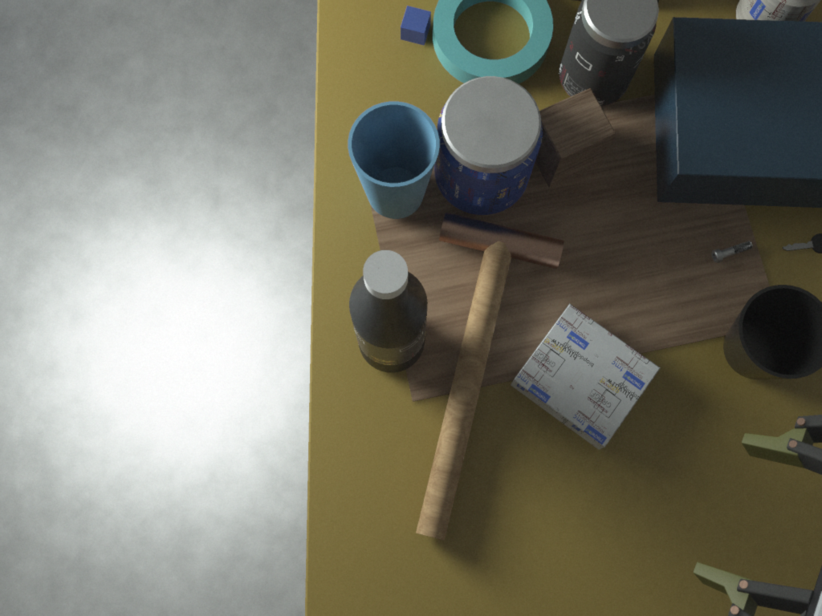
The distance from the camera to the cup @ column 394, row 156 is 88 centimeters.
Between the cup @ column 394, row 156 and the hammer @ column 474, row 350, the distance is 19 centimeters.
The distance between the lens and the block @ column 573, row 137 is 84 centimeters.
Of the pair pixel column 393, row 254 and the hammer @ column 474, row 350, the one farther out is the hammer @ column 474, row 350.
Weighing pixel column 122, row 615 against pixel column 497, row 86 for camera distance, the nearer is pixel column 497, row 86.
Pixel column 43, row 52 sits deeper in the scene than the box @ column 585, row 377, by 106 centimeters.
